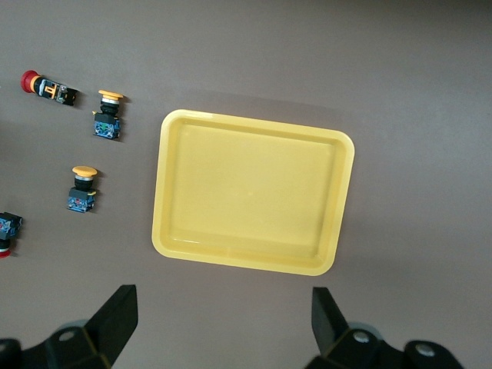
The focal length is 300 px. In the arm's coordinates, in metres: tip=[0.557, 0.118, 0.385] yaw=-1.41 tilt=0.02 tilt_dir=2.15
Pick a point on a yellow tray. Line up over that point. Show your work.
Yellow tray: pixel (251, 190)
Going straight down, the gripper lands at: (243, 192)
Offset right in the picture ≈ 0.015 m
Offset up in the picture ≈ 0.003 m
Picture right, in the arm's axes = (cos(yaw), sin(yaw)) = (cos(-1.41), sin(-1.41)) = (0.160, -0.987)
Picture up, in the arm's axes = (-sin(yaw), cos(yaw)) = (0.987, 0.160)
Move = offset right × picture right + offset up × picture up = 0.015 × (0.160, -0.987) + 0.003 × (0.987, 0.160) = (0.005, -0.014) m
New position = tip + move = (0.557, 0.118) + (0.005, -0.014) = (0.562, 0.104) m
Distance to move = √(0.005² + (-0.014)²) = 0.015 m
Lined up before moving (within 0.02 m)? 0.015 < 0.02, so yes
